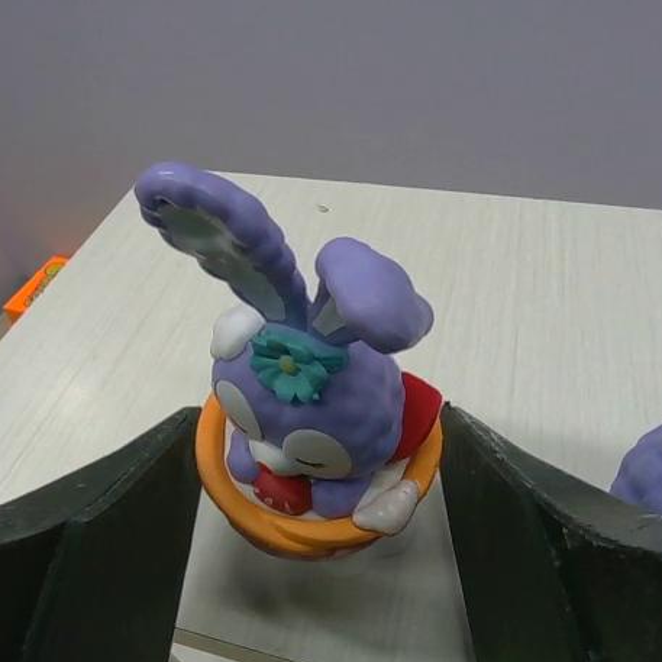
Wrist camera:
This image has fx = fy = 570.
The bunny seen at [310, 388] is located 0.06 m from the end effector's fingertips.
